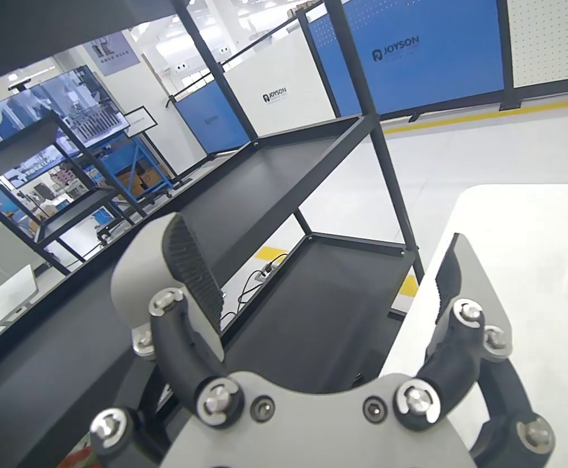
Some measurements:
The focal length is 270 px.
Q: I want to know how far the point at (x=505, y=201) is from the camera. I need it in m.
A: 0.291 metres
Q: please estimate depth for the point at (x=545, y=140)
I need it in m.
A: 1.234 metres
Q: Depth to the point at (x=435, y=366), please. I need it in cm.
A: 6.4 centimetres
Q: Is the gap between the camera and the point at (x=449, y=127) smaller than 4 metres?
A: yes
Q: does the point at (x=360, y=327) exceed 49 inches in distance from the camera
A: no
